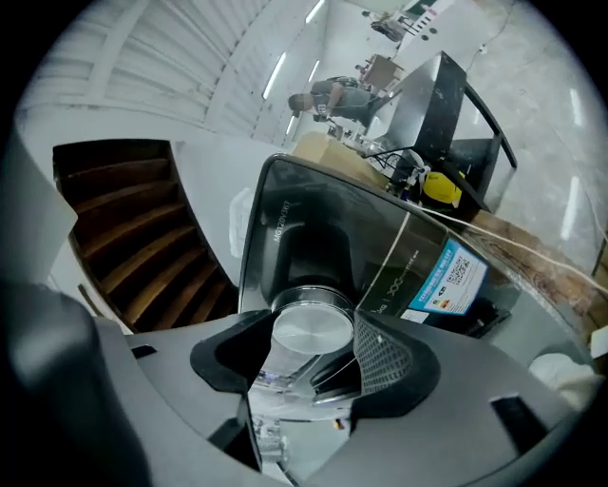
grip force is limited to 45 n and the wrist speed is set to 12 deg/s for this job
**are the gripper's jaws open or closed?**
the gripper's jaws are open.

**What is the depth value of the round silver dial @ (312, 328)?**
Looking through the camera, the round silver dial @ (312, 328) is about 9 centimetres away.

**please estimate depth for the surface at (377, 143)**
From where the picture was taken, the surface at (377, 143) is about 61 centimetres away.

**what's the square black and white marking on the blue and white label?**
a qr code

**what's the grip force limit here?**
45 n

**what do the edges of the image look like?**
dark and rounded, like a fisheye view

